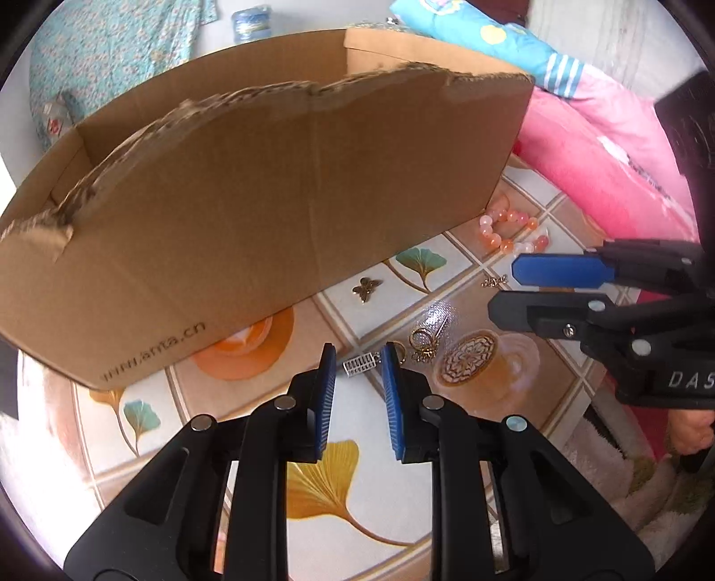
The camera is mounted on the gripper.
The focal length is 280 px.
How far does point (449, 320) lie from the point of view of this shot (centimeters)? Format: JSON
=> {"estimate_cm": 14.3}
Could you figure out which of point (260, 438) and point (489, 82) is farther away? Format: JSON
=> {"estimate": "point (489, 82)"}
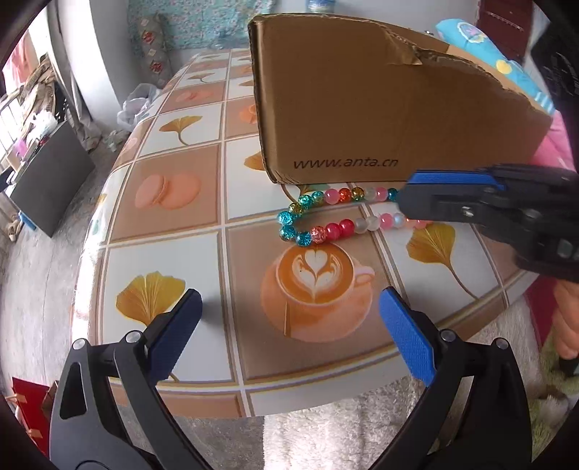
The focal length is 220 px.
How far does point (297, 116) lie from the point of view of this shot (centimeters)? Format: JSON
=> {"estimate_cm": 10.8}
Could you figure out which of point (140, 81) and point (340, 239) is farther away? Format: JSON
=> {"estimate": "point (140, 81)"}
